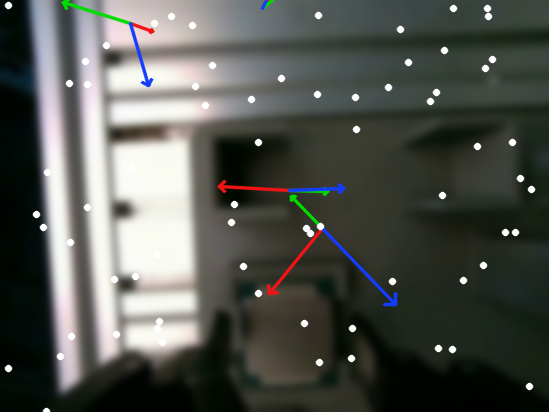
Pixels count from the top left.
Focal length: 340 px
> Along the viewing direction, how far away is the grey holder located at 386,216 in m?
0.174 meters
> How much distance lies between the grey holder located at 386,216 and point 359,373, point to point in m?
0.078 meters
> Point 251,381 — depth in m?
0.164 meters
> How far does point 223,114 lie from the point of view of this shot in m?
0.178 meters
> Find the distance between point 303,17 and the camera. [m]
0.176 meters
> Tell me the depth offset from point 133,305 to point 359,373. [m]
-0.053 meters
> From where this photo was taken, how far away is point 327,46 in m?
0.178 meters
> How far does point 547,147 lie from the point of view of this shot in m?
0.174 meters
